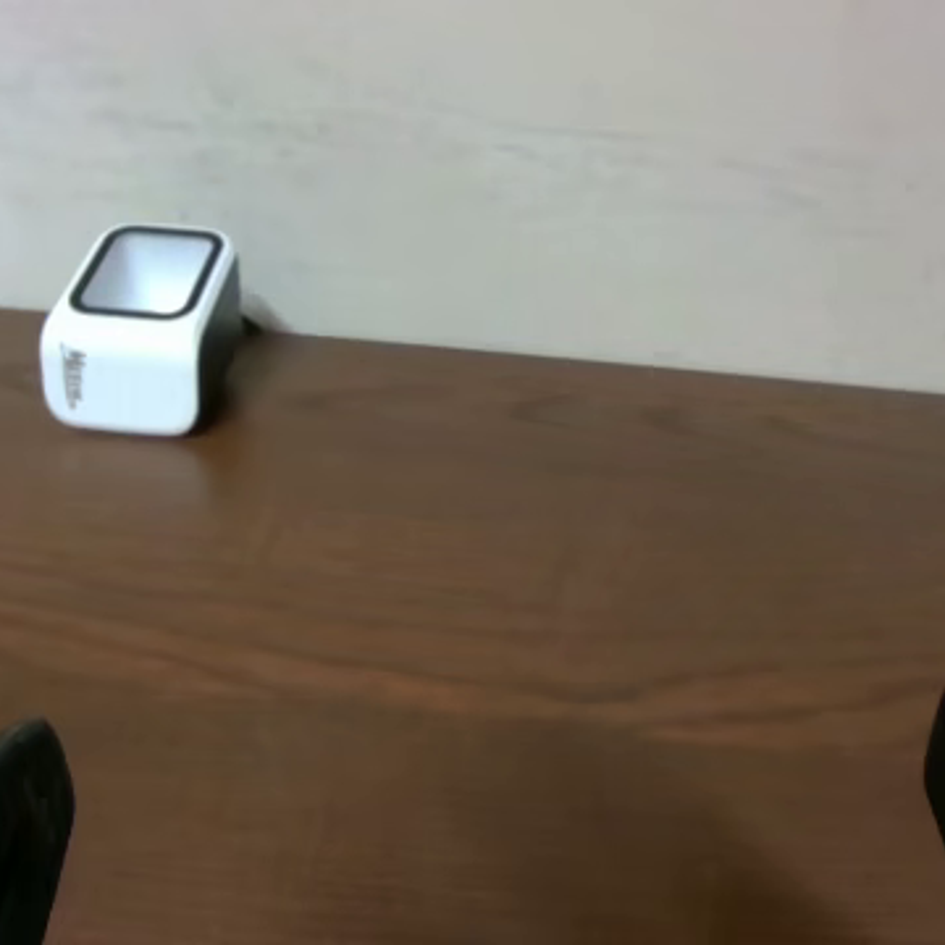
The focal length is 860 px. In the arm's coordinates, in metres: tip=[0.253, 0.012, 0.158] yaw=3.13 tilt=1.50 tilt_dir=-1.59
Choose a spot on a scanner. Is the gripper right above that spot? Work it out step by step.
Scanner: pixel (140, 332)
Going straight down, the gripper lands: below the image
Gap right in the image ≈ -0.178 m
Gap up in the image ≈ 0.367 m
Image right, in the arm's axes = (cos(yaw), sin(yaw)) = (cos(3.13), sin(3.13)) = (-1.000, 0.012)
Image up, in the arm's axes = (-sin(yaw), cos(yaw)) = (-0.012, -1.000)
Move = gap right * image right + gap up * image up = -0.178 * (-1.000, 0.012) + 0.367 * (-0.012, -1.000) = (0.174, -0.369) m
Goal = tip + move = (0.253, 0.012) + (0.174, -0.369) = (0.427, -0.357) m
Distance to move = sqrt(0.174^2 + (-0.369)^2) = 0.408 m
Lined up (within 0.02 m)? 0.408 >= 0.02, so no
